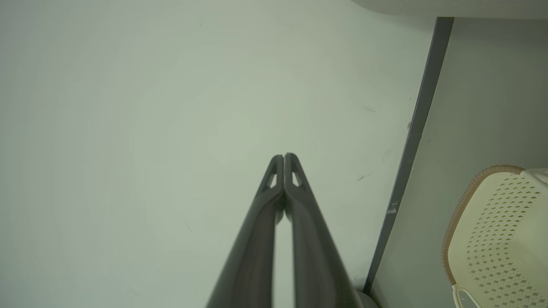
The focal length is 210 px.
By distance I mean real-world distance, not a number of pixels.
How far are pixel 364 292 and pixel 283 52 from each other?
1.33 metres

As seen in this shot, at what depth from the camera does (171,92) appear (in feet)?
1.60

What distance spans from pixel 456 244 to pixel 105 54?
0.80 m

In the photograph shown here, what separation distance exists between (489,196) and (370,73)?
13.42 inches

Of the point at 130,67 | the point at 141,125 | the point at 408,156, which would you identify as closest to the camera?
the point at 130,67

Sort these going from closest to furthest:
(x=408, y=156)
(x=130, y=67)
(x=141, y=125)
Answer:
(x=130, y=67)
(x=141, y=125)
(x=408, y=156)

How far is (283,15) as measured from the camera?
1.397 feet

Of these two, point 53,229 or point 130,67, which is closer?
point 130,67

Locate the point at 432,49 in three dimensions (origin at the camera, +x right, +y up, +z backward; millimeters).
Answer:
(374, 245, -486)

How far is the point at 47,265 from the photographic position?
792 millimetres

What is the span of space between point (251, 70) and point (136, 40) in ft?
0.79

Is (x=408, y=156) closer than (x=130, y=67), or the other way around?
(x=130, y=67)

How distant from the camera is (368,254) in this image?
3.290 feet

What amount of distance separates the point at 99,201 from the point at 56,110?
0.31 m

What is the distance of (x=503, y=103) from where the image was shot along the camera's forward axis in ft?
1.25

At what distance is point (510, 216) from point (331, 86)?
43.0cm

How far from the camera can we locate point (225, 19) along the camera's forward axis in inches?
16.50

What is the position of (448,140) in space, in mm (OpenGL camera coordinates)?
(444, 34, -527)

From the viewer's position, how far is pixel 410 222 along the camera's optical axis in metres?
0.74

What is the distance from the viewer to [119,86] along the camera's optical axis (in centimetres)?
46.1

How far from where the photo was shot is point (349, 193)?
0.75m

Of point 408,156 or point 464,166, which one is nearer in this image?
point 464,166

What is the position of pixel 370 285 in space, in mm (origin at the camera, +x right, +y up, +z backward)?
(534, -735, -1156)
